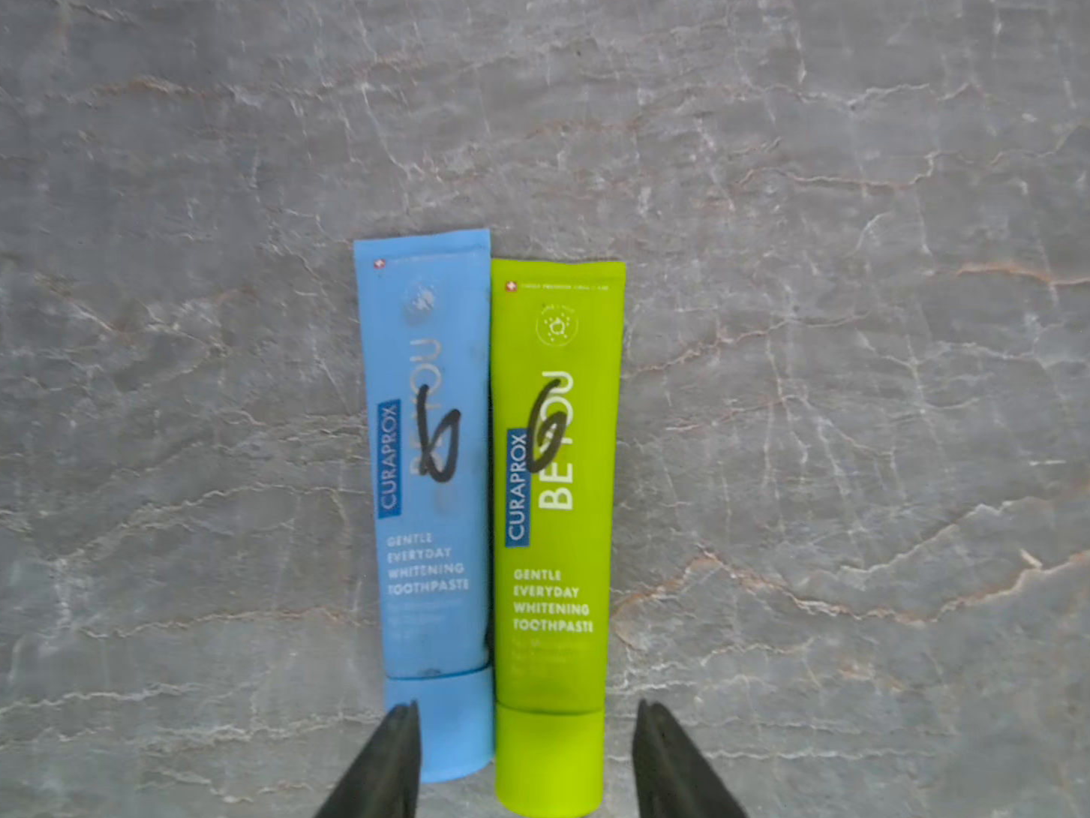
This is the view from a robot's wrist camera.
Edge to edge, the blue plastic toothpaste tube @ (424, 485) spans 3.2 cm.
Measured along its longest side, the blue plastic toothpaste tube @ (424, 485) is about 15.1 cm.
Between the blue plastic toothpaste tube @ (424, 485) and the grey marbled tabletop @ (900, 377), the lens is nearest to the blue plastic toothpaste tube.
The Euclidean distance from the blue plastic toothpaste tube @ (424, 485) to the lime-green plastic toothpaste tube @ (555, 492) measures 3.7 cm.
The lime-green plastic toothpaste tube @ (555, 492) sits 14.4 cm from the camera.
